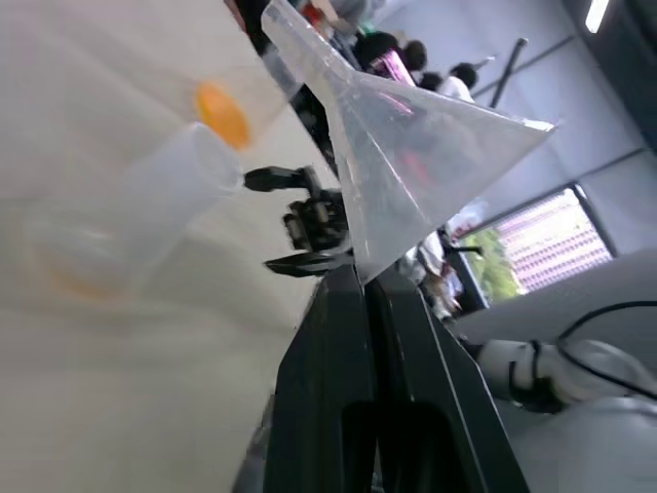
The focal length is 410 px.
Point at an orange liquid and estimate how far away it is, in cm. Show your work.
Location: (220, 112)
Opposite edges: (196, 92), (251, 139)
Apparent size = sqrt((251 - 196)**2 + (139 - 92)**2) = 72 px
True size ~ 7.7 cm
Distance = focal length * true size / apparent size = 410 * 7.7 / 72 = 43.8 cm
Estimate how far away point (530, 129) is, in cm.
9.4
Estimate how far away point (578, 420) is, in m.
0.33
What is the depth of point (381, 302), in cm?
7.3
